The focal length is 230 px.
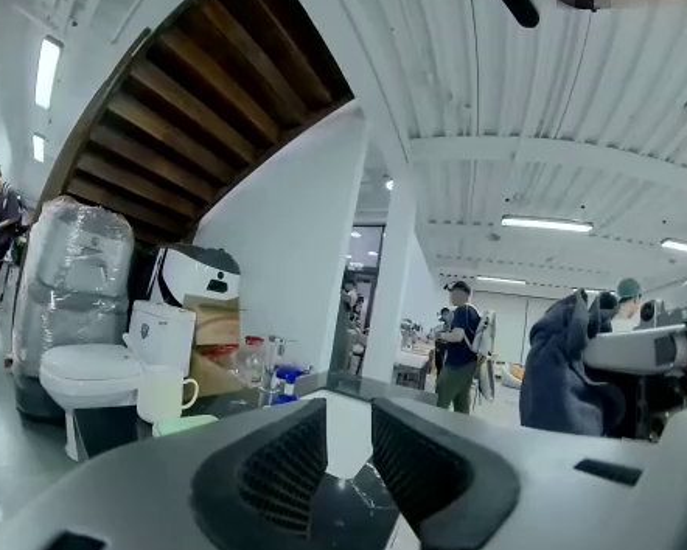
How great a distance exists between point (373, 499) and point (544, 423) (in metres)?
0.279

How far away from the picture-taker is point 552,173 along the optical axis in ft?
6.192

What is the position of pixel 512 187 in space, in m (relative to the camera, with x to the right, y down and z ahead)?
(1.996, -1.073, 2.348)

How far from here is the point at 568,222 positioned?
6.660 ft

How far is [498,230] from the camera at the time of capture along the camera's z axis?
2775 mm

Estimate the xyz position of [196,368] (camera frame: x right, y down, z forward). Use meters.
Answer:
(-0.739, 0.464, 1.020)

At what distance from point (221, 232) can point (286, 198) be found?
74.6 cm

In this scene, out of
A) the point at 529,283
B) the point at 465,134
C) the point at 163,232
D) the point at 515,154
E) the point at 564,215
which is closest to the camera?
the point at 515,154

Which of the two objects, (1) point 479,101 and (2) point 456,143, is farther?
(2) point 456,143

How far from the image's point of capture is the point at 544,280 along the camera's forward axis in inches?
158.96

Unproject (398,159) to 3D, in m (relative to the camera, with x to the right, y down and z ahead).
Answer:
(0.514, -1.104, 2.075)

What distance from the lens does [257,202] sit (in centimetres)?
190.5

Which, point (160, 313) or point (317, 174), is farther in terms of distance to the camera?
point (317, 174)

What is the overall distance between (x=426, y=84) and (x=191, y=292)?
2.192 metres

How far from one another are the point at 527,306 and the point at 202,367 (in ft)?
19.493

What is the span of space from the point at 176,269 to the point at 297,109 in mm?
1439

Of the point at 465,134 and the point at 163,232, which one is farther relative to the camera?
the point at 163,232

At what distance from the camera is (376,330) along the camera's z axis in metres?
2.111

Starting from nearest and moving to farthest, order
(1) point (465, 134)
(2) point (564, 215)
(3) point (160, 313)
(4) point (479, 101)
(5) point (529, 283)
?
(3) point (160, 313), (4) point (479, 101), (1) point (465, 134), (2) point (564, 215), (5) point (529, 283)

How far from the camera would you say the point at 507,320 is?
4550mm

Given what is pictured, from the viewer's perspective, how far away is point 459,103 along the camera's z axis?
60.92 inches

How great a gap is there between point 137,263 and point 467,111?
114.22 inches

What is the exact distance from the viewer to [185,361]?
0.993 m
